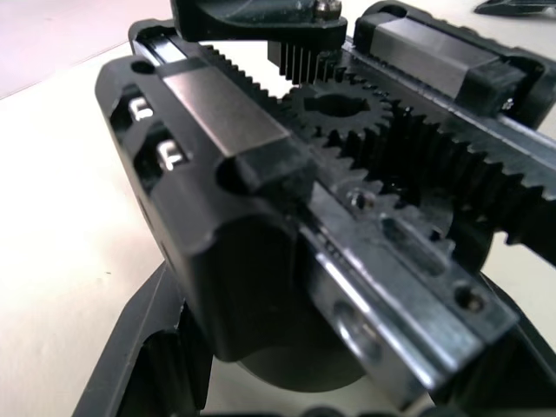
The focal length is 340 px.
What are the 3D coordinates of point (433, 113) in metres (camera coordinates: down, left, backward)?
(-0.017, -0.028, -0.062)

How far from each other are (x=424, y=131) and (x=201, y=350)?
0.06 meters

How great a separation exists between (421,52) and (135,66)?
0.05 m

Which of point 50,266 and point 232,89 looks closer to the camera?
point 232,89

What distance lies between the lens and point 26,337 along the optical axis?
91 mm

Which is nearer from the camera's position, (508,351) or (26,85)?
(508,351)

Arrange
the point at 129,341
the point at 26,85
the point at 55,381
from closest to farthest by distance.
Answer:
the point at 129,341
the point at 55,381
the point at 26,85

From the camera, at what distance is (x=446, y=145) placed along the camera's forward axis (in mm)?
60

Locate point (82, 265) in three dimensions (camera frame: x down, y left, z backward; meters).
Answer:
(0.019, 0.061, -0.107)

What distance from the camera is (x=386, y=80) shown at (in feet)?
0.22

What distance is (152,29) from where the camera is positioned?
0.256 ft

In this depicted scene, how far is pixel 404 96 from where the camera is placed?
2.55 inches

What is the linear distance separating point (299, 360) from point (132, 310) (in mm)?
36

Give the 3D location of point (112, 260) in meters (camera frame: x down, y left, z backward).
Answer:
(0.017, 0.053, -0.109)

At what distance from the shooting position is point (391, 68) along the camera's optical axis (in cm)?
7.0

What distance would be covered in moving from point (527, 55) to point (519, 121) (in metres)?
0.01

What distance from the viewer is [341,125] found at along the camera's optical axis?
0.202 feet

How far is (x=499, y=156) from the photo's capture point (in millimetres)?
56

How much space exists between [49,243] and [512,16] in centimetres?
35.8

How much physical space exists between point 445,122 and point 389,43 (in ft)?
0.07

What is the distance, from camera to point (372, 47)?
0.07 meters

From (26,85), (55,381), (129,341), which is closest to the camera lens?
(129,341)
